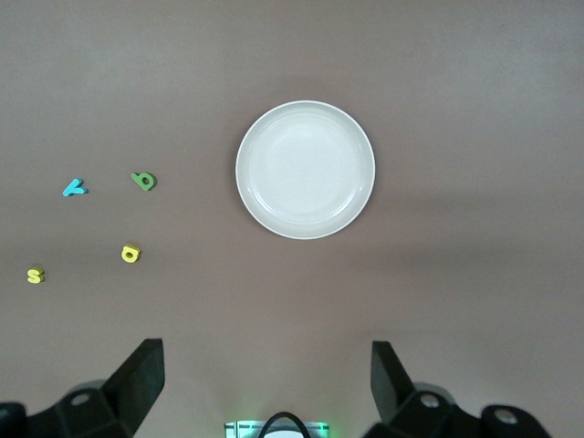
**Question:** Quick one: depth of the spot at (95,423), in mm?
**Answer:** Roughly 95 mm.

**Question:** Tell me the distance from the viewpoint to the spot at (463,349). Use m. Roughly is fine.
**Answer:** About 0.61 m from the camera.

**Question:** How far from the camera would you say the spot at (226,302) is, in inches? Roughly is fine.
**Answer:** Approximately 23 in.

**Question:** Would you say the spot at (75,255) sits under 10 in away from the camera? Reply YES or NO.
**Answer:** NO.

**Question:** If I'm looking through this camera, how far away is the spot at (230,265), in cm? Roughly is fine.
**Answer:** About 57 cm.

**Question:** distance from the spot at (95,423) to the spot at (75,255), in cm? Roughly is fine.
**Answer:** Around 56 cm.

